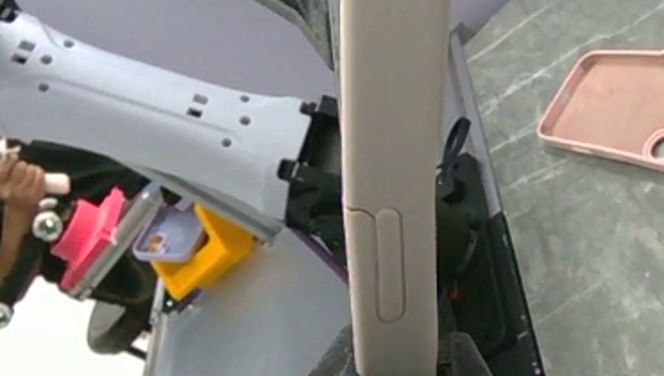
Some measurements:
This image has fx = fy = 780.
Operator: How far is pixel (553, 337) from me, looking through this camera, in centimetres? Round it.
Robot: 44 cm
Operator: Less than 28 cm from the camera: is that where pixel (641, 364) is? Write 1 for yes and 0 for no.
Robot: 0
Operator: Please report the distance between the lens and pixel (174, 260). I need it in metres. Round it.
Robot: 0.93 m
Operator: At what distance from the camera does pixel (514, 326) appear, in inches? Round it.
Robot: 19 in
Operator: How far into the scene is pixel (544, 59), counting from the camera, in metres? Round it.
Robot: 0.61 m
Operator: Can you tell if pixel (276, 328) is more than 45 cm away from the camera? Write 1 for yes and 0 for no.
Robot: 1
